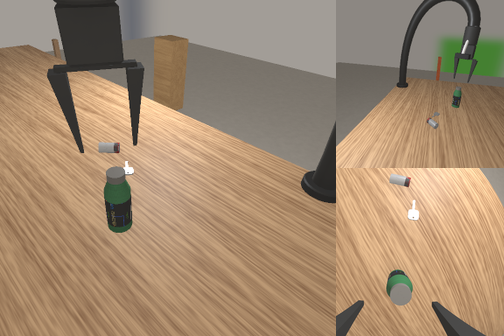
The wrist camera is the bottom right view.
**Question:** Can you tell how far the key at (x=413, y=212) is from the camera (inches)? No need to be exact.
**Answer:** 11 in from the camera.

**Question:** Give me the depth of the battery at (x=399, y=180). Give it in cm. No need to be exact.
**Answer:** Around 26 cm.

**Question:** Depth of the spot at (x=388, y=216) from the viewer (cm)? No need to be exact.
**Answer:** Somewhere near 27 cm.

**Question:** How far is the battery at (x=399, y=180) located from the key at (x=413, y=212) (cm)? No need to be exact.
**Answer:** approx 9 cm

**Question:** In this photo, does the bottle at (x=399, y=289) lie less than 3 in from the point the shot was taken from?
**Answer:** Nope

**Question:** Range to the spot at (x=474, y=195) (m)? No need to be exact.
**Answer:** Estimated at 0.33 m.

